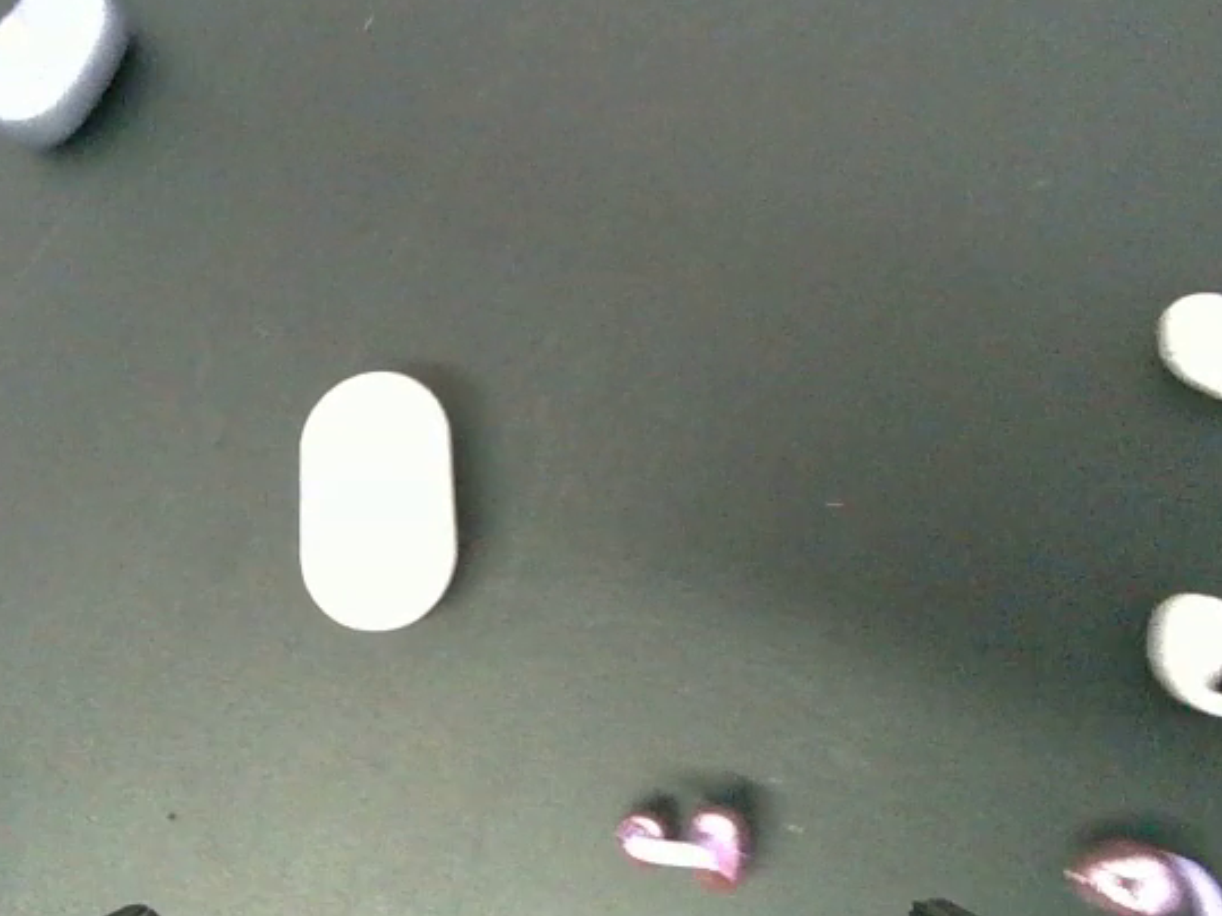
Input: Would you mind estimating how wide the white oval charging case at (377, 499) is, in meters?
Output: 0.042
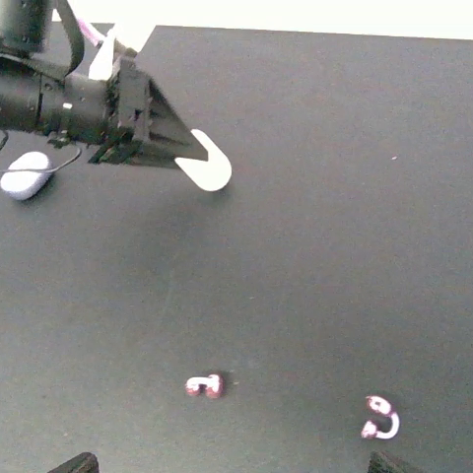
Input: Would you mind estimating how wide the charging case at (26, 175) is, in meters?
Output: 0.062
